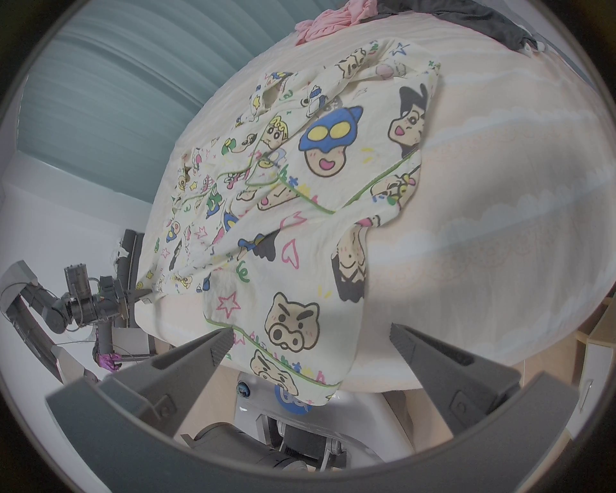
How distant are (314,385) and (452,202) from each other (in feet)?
0.53

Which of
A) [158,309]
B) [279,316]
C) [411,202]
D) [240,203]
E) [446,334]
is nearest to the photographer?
[446,334]

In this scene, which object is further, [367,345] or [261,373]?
[261,373]

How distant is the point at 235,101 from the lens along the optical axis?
39.2 cm

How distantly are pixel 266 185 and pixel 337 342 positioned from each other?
0.549 ft

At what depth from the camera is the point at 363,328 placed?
0.10 metres

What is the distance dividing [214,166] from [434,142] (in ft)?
1.16

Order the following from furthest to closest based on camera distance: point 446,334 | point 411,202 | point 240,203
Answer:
point 240,203 → point 411,202 → point 446,334

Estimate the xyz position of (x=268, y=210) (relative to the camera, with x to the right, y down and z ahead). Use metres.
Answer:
(-0.039, -0.037, 0.162)

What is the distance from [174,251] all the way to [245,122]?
0.28 metres

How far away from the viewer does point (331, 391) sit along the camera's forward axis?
0.317 feet

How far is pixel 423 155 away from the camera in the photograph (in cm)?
10.0

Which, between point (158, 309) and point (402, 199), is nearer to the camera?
point (402, 199)

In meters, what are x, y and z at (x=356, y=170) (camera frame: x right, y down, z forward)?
(0.040, -0.062, 0.125)

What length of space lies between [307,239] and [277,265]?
36 millimetres

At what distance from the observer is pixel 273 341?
0.12m

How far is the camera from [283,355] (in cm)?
11.8

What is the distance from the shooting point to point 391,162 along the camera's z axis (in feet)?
0.37

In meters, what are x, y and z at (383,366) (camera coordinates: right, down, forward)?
(0.049, 0.077, 0.087)

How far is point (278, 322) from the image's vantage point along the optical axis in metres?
0.13

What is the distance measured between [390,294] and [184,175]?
1.675 ft

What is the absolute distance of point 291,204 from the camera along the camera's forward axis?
5.92 inches
